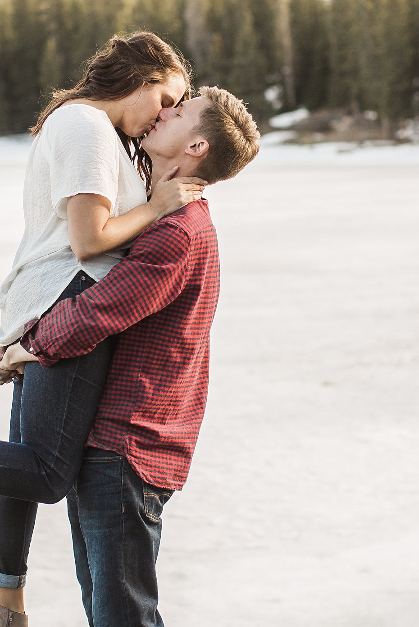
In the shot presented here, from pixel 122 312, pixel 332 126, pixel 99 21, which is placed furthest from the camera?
pixel 99 21

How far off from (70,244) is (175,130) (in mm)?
376

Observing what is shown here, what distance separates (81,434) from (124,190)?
0.58m

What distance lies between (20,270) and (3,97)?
64080 millimetres

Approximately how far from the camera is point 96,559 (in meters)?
2.50

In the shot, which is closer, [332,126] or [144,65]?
[144,65]

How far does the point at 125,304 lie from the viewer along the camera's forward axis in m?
2.33

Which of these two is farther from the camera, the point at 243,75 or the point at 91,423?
the point at 243,75

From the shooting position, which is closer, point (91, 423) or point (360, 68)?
point (91, 423)

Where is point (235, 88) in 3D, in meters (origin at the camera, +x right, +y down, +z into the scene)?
(1.51, -12.83, 59.11)

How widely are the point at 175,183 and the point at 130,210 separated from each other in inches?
4.9

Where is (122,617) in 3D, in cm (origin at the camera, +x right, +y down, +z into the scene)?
(-21, 72, 250)

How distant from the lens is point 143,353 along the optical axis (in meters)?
2.48

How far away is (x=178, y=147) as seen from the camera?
251cm

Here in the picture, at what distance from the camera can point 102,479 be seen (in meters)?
2.46

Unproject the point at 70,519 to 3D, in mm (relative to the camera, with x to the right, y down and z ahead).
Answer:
(-351, 514, 2631)

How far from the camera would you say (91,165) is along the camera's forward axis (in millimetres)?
2335

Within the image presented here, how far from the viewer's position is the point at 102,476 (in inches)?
96.8

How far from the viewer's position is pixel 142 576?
8.29 ft

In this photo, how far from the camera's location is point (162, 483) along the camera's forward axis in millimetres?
2523

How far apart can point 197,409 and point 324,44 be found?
6283cm

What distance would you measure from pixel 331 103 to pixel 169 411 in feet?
194

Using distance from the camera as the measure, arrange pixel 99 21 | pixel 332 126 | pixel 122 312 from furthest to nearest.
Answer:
pixel 99 21, pixel 332 126, pixel 122 312
